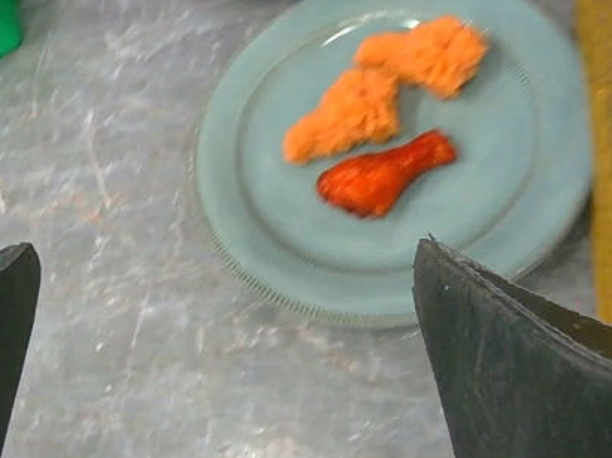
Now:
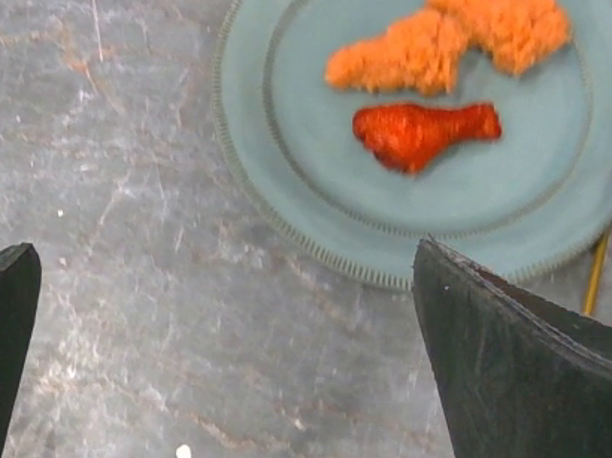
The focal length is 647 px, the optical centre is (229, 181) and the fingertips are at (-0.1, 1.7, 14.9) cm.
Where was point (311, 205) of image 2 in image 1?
[302, 273]
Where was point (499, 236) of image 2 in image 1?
[482, 245]
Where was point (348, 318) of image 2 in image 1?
[366, 369]
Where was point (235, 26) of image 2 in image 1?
[201, 140]
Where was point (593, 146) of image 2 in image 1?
[547, 133]
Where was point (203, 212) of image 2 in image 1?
[216, 309]
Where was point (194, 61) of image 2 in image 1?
[183, 182]
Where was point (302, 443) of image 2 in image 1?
out of view
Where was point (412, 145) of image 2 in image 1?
[368, 190]
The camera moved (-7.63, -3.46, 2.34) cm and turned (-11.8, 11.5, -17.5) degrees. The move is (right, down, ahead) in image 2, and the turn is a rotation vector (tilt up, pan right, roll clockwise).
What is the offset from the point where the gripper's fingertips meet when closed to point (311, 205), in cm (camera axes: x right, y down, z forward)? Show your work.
In image 1: (302, 273)
Lens distortion: small
With the camera's turn undone = (302, 273) rotated by (11.8, -11.5, 17.5) degrees = (163, 138)
Disparity in x = 163 − 311 = -148 px
Pixels from centre = 163 − 229 = -66 px
Depth = (focal length × move right − pixels from centre × move ahead) ÷ disparity = (647 × (-7.63) − (-66) × 2.34) ÷ (-148) = (-4936.61 − (-154.44)) ÷ (-148) = -4782.17 ÷ (-148) = 32.3 cm
Right of the camera = (x − centre x) × depth ÷ focal length = (311 − 229) × 32.3 ÷ 647 = 4.1 cm
Down from the camera = (y − centre y) × depth ÷ focal length = (205 − 181) × 32.3 ÷ 647 = 1.2 cm
Offset = (right, down, depth) − fingertips = (4.1, 1.2, 32.3) − (-0.1, 1.7, 14.9) = (4.2, -0.5, 17.4) cm
Between the fingers? no
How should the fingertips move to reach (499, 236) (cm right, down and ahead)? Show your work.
In image 1: (482, 245)
Lens distortion: small
With the camera's turn undone = (482, 245) rotated by (11.8, -11.5, 17.5) degrees = (332, 163)
Disparity in x = 332 − 499 = -167 px
Pixels from centre = 332 − 229 = 103 px
Depth = (focal length × move right − pixels from centre × move ahead) ÷ disparity = (647 × (-7.63) − 103 × 2.34) ÷ (-167) = (-4936.61 − 241.02) ÷ (-167) = -5177.63 ÷ (-167) = 31.0 cm
Right of the camera = (x − centre x) × depth ÷ focal length = (499 − 229) × 31.0 ÷ 647 = 12.9 cm
Down from the camera = (y − centre y) × depth ÷ focal length = (236 − 181) × 31.0 ÷ 647 = 2.6 cm
Offset = (right, down, depth) − fingertips = (12.9, 2.6, 31.0) − (-0.1, 1.7, 14.9) = (13.0, 0.9, 16.1) cm
Between the fingers? no
